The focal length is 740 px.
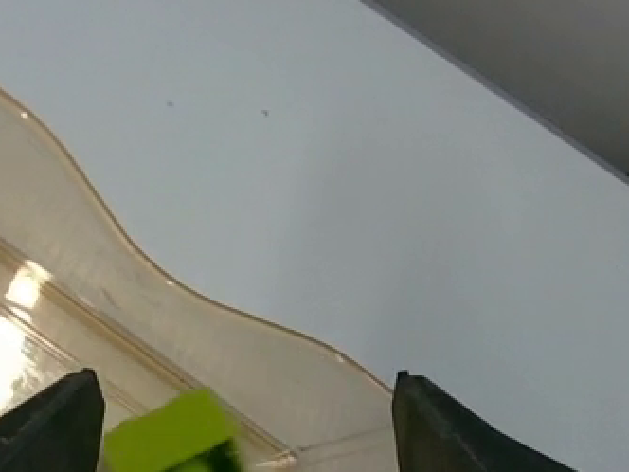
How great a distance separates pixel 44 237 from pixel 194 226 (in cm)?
5.5

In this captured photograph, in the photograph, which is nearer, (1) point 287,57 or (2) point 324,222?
(2) point 324,222

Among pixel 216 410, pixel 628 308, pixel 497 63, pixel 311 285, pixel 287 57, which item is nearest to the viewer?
pixel 216 410

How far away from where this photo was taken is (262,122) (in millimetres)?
291

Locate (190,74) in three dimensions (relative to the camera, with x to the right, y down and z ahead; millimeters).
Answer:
(-47, -60, 283)

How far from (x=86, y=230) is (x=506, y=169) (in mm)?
213

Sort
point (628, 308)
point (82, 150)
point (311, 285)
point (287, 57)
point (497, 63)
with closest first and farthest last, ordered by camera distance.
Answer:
point (82, 150), point (311, 285), point (287, 57), point (628, 308), point (497, 63)

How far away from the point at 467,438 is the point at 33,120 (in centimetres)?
12.7

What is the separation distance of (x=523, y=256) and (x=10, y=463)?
27.2cm

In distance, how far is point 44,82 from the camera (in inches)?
9.93

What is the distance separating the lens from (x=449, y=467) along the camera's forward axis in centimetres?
10.3

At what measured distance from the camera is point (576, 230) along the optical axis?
35.8cm

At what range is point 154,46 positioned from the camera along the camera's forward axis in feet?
0.917

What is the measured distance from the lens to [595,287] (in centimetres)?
34.9

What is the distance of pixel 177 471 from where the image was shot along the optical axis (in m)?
0.184

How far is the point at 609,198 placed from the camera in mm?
379

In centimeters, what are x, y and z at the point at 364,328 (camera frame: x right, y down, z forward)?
(1.9, 3.5, 27.8)

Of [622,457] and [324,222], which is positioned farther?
[622,457]

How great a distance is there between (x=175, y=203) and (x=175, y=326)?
0.057 metres

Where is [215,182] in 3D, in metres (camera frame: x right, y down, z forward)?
(-0.036, -0.019, 0.270)

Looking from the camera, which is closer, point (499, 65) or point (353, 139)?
point (353, 139)

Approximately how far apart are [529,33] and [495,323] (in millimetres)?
172

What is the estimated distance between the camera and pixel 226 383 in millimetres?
231
